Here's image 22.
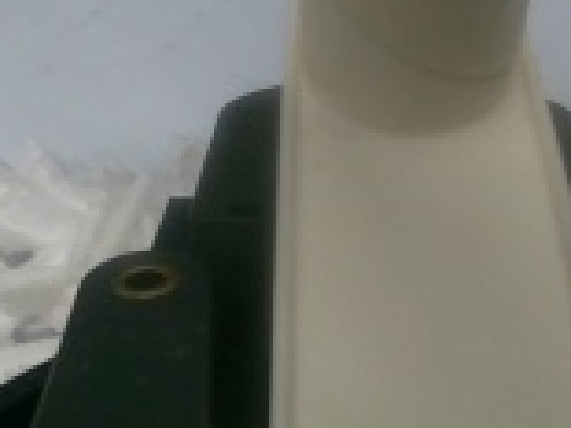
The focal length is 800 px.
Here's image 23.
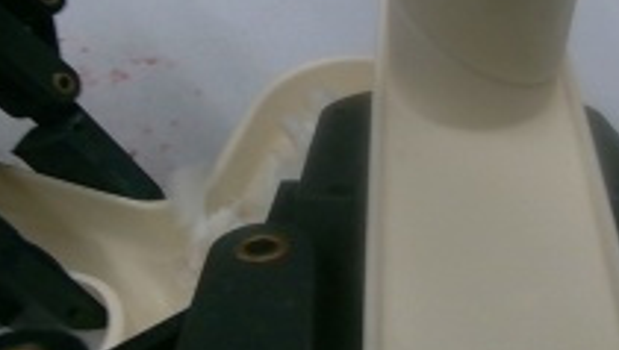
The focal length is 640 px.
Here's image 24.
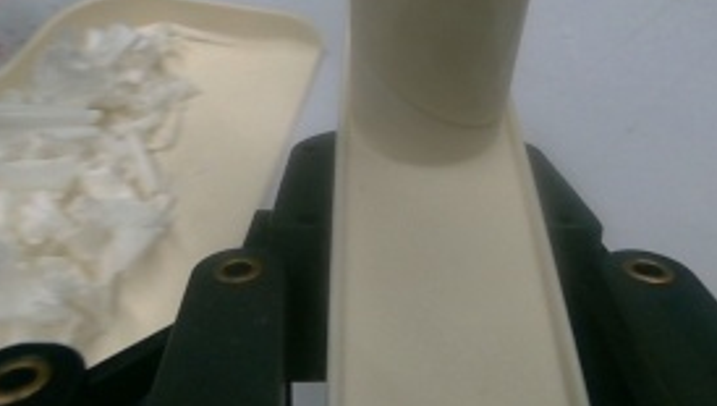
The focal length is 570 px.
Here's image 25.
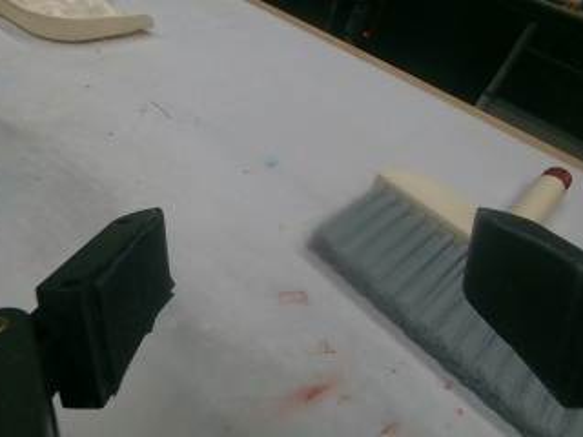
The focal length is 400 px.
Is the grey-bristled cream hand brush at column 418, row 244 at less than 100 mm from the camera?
no
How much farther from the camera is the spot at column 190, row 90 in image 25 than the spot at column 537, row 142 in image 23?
218 mm
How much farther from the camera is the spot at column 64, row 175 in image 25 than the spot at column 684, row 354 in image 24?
140 mm
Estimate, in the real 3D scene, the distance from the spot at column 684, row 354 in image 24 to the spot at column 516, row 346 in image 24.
roughly 18 mm
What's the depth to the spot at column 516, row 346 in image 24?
roughly 70 mm
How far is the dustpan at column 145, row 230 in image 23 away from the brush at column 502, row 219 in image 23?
roughly 132 mm
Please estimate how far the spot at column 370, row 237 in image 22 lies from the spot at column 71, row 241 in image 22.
roughly 114 mm
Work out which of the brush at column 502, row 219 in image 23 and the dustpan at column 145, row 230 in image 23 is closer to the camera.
the brush
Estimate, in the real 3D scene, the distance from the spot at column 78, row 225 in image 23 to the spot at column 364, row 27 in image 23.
roughly 136 mm
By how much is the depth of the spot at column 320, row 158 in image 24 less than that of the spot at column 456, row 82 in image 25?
1544 mm
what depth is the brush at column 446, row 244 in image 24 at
roughly 80 mm
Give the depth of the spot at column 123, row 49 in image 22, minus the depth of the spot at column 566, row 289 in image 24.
148 mm
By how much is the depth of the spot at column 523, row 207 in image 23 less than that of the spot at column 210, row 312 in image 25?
87 mm
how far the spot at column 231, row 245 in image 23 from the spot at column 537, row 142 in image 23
roughly 43 mm
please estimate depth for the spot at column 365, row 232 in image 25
roughly 211 mm
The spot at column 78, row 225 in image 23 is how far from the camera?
roughly 187 mm
